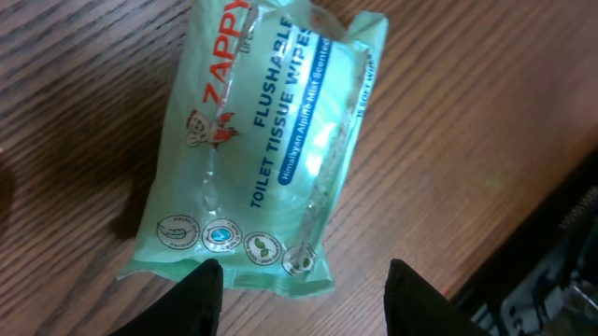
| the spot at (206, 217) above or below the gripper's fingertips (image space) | above |
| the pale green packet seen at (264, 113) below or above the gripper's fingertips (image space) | above |
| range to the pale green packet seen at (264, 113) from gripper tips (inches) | 2.0 |
